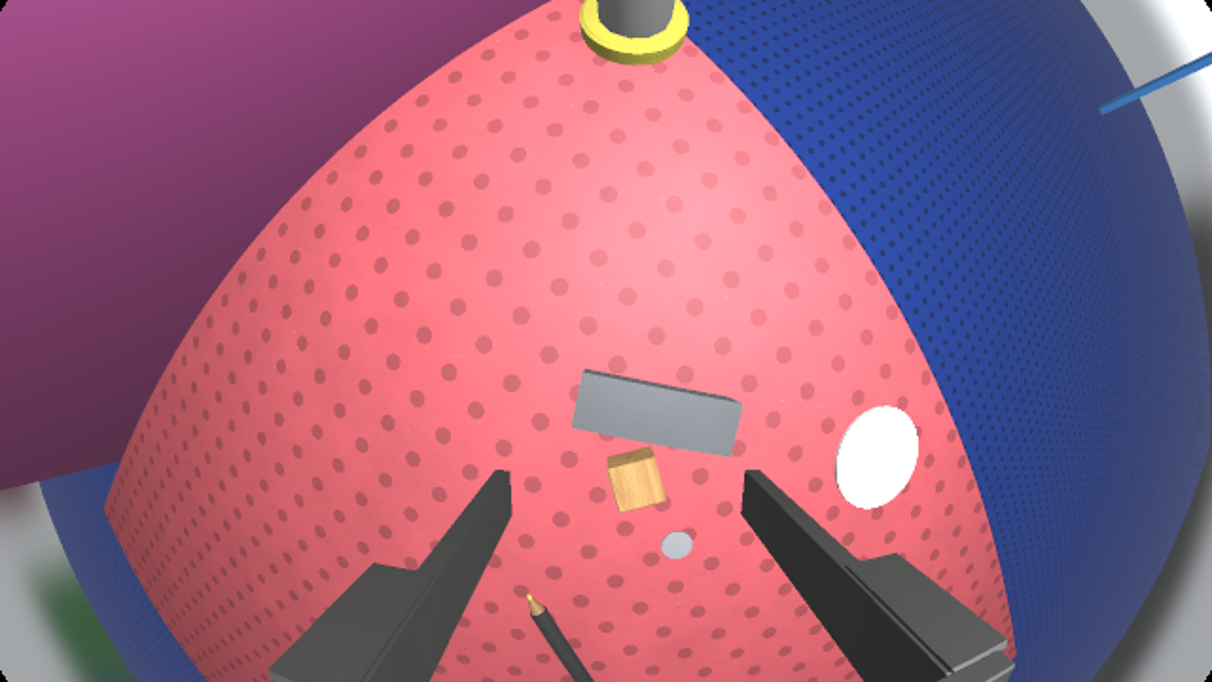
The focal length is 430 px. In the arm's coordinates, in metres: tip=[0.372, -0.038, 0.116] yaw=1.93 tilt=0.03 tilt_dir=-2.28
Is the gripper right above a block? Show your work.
Block: at (656, 413)
Going straight down, the gripper lands at: (620, 428)
Error right in the image: about 0.021 m
Error up in the image: about 0.017 m
Image right, in the arm's axes = (cos(yaw), sin(yaw)) = (cos(1.93), sin(1.93)) = (-0.352, 0.936)
Image up, in the arm's axes = (-sin(yaw), cos(yaw)) = (-0.936, -0.352)
Move = error right * image right + error up * image up = 0.021 * (-0.352, 0.936) + 0.017 * (-0.936, -0.352) = (-0.023, 0.014) m
New position = tip + move = (0.372, -0.038) + (-0.023, 0.014) = (0.349, -0.024) m
Distance to move = sqrt((-0.023)^2 + 0.014^2) = 0.027 m
Lined up (within 0.02 m)? 0.027 >= 0.02, so no
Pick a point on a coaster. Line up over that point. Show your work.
Coaster: at (875, 457)
Going straight down, the gripper lands at: (620, 428)
Error right in the image: about 0.209 m
Error up in the image: about -0.032 m
Image right, in the arm's axes = (cos(yaw), sin(yaw)) = (cos(1.93), sin(1.93)) = (-0.352, 0.936)
Image up, in the arm's axes = (-sin(yaw), cos(yaw)) = (-0.936, -0.352)
Move = error right * image right + error up * image up = 0.209 * (-0.352, 0.936) + (-0.032) * (-0.936, -0.352) = (-0.044, 0.207) m
New position = tip + move = (0.372, -0.038) + (-0.044, 0.207) = (0.328, 0.169) m
Distance to move = sqrt((-0.044)^2 + 0.207^2) = 0.212 m
Lined up to begin with (within 0.02 m)? 0.212 >= 0.02, so no
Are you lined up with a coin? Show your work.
Coin: at (677, 544)
Going straight down, the gripper lands at: (620, 428)
Error right in the image: about 0.044 m
Error up in the image: about -0.091 m
Image right, in the arm's axes = (cos(yaw), sin(yaw)) = (cos(1.93), sin(1.93)) = (-0.352, 0.936)
Image up, in the arm's axes = (-sin(yaw), cos(yaw)) = (-0.936, -0.352)
Move = error right * image right + error up * image up = 0.044 * (-0.352, 0.936) + (-0.091) * (-0.936, -0.352) = (0.070, 0.073) m
New position = tip + move = (0.372, -0.038) + (0.070, 0.073) = (0.442, 0.035) m
Distance to move = sqrt(0.070^2 + 0.073^2) = 0.101 m
Lined up (within 0.02 m)? 0.101 >= 0.02, so no
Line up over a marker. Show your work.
Marker: at (557, 641)
Going straight down, the gripper lands at: (620, 428)
Error right in the image: about -0.047 m
Error up in the image: about -0.180 m
Image right, in the arm's axes = (cos(yaw), sin(yaw)) = (cos(1.93), sin(1.93)) = (-0.352, 0.936)
Image up, in the arm's axes = (-sin(yaw), cos(yaw)) = (-0.936, -0.352)
Move = error right * image right + error up * image up = -0.047 * (-0.352, 0.936) + (-0.180) * (-0.936, -0.352) = (0.185, 0.019) m
New position = tip + move = (0.372, -0.038) + (0.185, 0.019) = (0.557, -0.019) m
Distance to move = sqrt(0.185^2 + 0.019^2) = 0.186 m
Lined up to begin with (within 0.02 m)? 0.186 >= 0.02, so no
